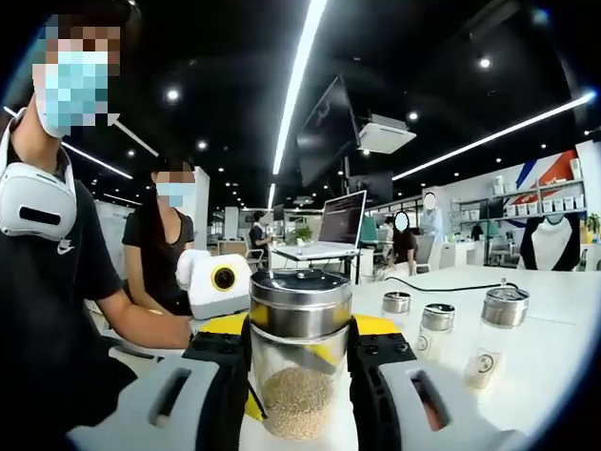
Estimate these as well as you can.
Given pixel (382, 181) and pixel (295, 370), return the one farther from the camera. Answer: Pixel (382, 181)
Along the viewing direction, how far away is pixel (403, 201), in meters? Answer: 5.81 metres
Estimate how far from the lens pixel (316, 56) is. Answer in meters. Answer: 1.81 metres
What depth would a depth sensor at the camera report for pixel (427, 244), in meters? Answer: 2.14 metres
